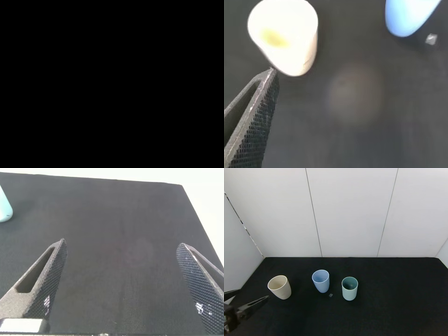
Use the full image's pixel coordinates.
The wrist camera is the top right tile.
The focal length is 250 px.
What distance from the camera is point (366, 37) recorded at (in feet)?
1.336

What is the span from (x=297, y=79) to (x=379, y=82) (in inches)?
4.86

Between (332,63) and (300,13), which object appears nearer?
(300,13)

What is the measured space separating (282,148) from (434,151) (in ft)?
0.696

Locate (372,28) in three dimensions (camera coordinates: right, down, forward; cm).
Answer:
(6.1, -9.0, 41.2)

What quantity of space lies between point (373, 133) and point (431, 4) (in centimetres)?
18.9

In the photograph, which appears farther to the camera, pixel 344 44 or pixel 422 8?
pixel 344 44

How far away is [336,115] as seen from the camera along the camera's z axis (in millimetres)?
362

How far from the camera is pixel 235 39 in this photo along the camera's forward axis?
0.407 m

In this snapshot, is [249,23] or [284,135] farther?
[284,135]

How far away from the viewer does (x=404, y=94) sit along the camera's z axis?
1.224 ft

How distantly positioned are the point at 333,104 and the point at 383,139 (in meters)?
0.089

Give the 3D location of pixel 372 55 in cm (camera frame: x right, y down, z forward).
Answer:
(5.8, -4.5, 39.6)

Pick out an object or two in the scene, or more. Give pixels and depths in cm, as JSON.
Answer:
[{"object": "beige cup", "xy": [284, 33], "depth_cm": 35.6}]

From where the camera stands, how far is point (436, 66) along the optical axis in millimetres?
388

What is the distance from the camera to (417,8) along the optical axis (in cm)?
32.5

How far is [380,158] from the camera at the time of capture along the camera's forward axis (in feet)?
1.117

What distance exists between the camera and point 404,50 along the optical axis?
0.398m
